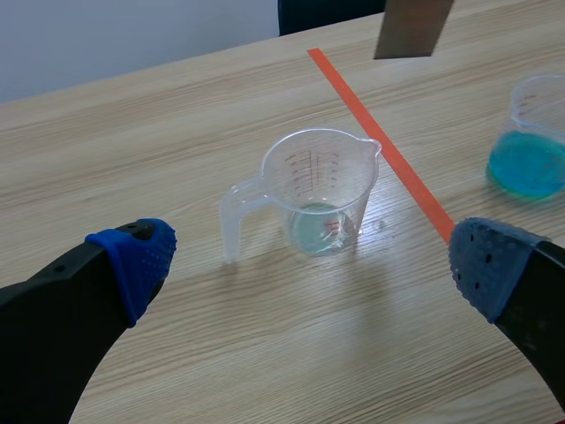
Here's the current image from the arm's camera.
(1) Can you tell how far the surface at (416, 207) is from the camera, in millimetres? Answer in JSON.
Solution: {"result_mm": 353}
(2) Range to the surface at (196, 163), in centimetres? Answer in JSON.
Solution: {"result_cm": 41.5}
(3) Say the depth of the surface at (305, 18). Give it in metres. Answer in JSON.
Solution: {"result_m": 0.608}
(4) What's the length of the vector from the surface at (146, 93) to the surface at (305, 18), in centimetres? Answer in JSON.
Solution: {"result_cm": 30.9}
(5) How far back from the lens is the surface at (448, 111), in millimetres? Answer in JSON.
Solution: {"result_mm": 434}
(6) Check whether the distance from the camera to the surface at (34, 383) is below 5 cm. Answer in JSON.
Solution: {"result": false}
